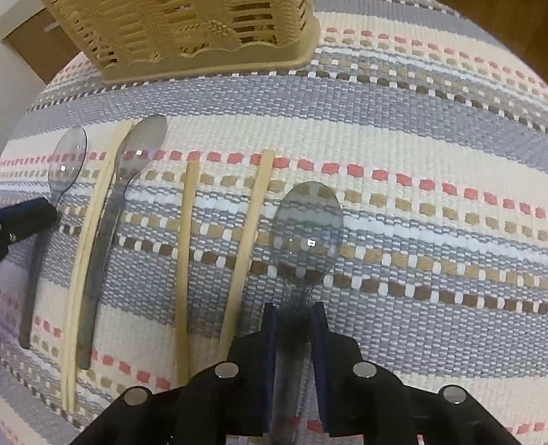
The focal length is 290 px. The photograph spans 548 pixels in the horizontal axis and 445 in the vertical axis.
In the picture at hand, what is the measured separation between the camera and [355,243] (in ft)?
0.437

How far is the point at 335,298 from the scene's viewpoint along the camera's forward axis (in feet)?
0.416

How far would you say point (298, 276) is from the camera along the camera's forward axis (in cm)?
13.3

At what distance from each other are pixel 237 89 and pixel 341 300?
0.143 metres

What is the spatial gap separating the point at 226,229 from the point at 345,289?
6.5 centimetres

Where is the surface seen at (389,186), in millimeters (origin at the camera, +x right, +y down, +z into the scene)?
(58, -19, 140)

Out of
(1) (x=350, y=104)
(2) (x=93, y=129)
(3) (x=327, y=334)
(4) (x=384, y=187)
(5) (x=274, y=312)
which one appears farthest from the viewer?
(2) (x=93, y=129)

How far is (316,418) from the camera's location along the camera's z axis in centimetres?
11.0

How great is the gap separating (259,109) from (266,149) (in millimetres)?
32

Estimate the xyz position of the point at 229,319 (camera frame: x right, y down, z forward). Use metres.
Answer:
(-0.021, 0.045, 0.130)

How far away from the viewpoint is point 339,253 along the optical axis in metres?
0.133

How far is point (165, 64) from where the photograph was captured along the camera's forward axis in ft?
0.602

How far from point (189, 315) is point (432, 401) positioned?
11.3 centimetres

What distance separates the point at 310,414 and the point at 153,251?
114 millimetres

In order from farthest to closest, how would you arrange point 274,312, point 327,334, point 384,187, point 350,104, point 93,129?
point 93,129, point 350,104, point 384,187, point 274,312, point 327,334

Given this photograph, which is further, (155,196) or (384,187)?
(155,196)

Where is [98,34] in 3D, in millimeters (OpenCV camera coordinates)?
(-131, -140, 153)

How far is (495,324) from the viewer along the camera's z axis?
0.354 feet

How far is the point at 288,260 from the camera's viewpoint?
136 mm

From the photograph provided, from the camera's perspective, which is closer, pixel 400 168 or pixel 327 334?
pixel 327 334

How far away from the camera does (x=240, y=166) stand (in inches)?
6.17

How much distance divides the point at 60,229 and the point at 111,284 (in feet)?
0.230

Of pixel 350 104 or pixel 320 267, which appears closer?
pixel 320 267
